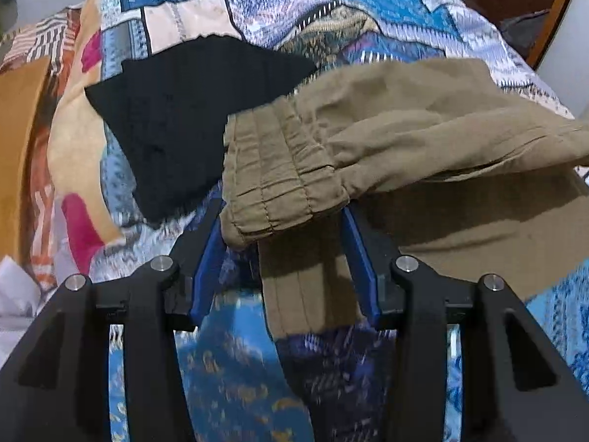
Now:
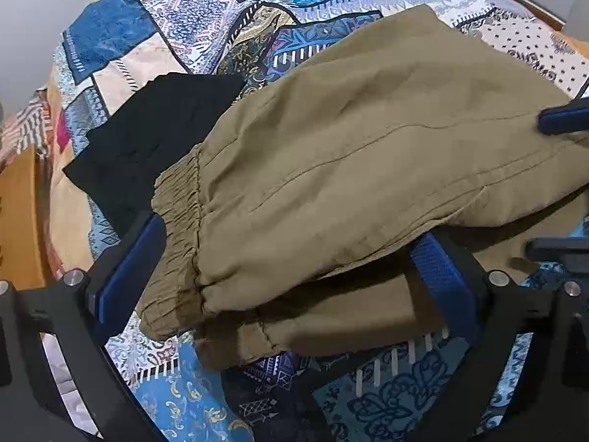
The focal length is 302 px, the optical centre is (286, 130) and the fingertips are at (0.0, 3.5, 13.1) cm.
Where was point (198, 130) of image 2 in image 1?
[250, 98]
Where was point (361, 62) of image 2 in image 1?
[441, 79]
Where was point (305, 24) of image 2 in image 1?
[387, 36]
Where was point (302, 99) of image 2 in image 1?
[398, 84]
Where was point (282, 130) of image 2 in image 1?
[378, 100]
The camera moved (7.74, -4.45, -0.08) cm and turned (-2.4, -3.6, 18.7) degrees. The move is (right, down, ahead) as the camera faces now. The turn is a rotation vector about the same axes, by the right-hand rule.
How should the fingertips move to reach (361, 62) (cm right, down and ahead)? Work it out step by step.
Match in image 1: (441, 79)
Lens distortion: too large to triangulate
Depth by eye ≈ 23.0 cm
Right of the camera ≈ 5.9 cm
Down from the camera ≈ -5.4 cm
Offset = (right, down, depth) − fingertips = (5.9, -5.4, 23.0) − (0.0, 3.5, 13.1) = (5.9, -8.9, 9.9) cm
Would closing now pinch that exact spot? no
